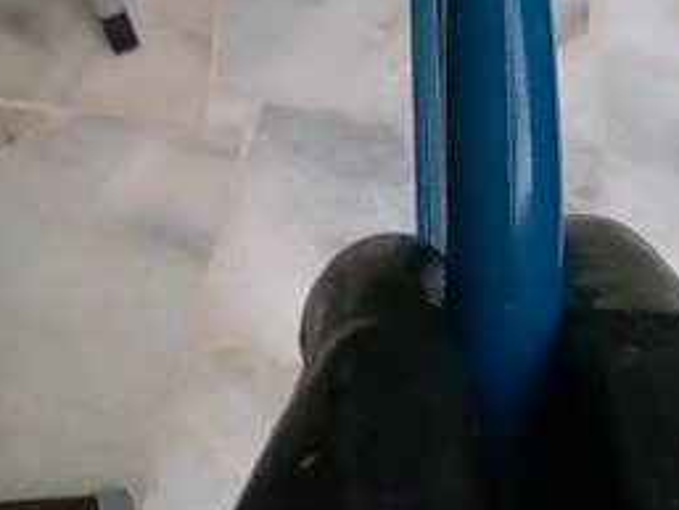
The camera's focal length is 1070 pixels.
(1) Estimate how far from the lens the surface at column 550, row 344 is. No need to be exact.
Solution: Roughly 8 cm.
(2) Could you figure out which of the surface at column 381, row 85 and the surface at column 217, row 437 is farther away?
Solution: The surface at column 381, row 85.
(3) Say which is more distant from the camera: the surface at column 508, row 199 or the surface at column 302, row 170.
Solution: The surface at column 302, row 170.
(4) how far away is the surface at column 217, row 437 from the surface at column 381, row 85
No need to be exact.
Solution: Roughly 30 cm.
(5) the camera and the surface at column 143, row 17 more than 200 cm apart? (yes/no)
Solution: No.
(6) i need the depth for the surface at column 80, row 165
No need to be exact.
Solution: Roughly 82 cm.
